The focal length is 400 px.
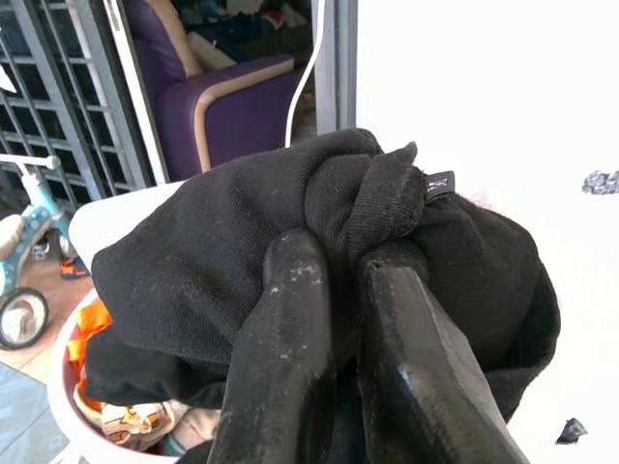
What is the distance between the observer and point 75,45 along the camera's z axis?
3.934ft

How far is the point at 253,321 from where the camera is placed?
6.4cm

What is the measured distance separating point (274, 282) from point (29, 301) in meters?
1.388

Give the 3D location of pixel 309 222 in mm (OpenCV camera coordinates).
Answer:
(-1, -2, 94)

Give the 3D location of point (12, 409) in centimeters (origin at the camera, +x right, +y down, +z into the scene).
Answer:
(-78.2, 46.5, 101.1)

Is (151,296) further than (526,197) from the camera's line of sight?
No

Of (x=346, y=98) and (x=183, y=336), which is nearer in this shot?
(x=183, y=336)

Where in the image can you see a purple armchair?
(219, 106)

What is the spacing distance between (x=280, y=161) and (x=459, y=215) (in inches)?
1.91

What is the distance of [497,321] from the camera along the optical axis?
4.24 inches

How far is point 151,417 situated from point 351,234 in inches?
13.51

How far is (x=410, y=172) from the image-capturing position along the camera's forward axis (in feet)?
0.303

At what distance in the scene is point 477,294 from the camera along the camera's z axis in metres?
0.103

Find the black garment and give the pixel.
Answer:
(241, 241)

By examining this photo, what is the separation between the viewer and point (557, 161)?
0.294 metres

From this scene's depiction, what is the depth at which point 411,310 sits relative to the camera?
0.064m

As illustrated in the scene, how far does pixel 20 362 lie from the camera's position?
112.9 cm

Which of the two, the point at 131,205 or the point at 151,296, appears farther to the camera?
the point at 131,205

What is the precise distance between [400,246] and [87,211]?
0.547 m
